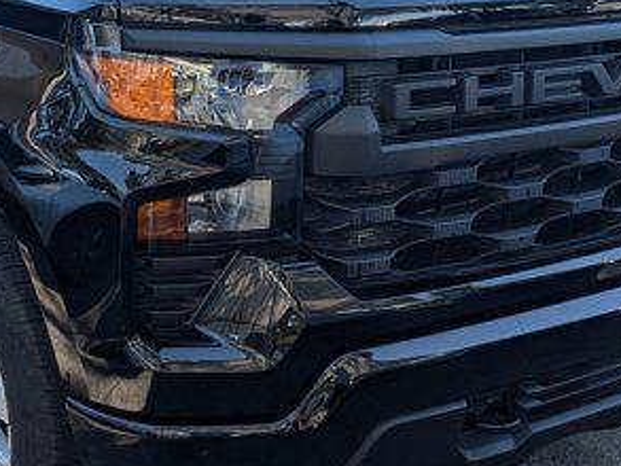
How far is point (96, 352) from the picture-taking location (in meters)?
1.92

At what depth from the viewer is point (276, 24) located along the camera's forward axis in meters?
1.88

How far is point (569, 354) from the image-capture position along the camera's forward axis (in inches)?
86.4

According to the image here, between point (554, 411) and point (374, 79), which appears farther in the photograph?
point (554, 411)

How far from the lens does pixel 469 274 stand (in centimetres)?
207

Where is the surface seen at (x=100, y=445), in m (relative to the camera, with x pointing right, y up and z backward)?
(-0.36, -0.37, -1.94)

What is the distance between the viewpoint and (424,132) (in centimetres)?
198

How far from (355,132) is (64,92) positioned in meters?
0.51

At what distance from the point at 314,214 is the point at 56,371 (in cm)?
58

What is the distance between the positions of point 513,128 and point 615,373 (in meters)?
0.62

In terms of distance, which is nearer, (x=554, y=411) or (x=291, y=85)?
(x=291, y=85)

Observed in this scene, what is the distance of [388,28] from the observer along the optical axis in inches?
75.9

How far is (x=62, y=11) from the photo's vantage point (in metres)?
1.92

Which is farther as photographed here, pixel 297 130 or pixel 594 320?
pixel 594 320

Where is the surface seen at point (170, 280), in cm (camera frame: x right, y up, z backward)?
(-23, -8, -187)

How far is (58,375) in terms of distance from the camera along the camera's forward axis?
206cm

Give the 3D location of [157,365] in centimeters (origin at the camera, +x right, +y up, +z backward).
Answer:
(-25, -22, -187)

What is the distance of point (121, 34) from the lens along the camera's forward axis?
1857 mm

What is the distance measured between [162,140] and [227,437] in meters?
0.51

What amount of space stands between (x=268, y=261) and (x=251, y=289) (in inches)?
2.1

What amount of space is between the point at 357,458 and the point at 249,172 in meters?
0.54
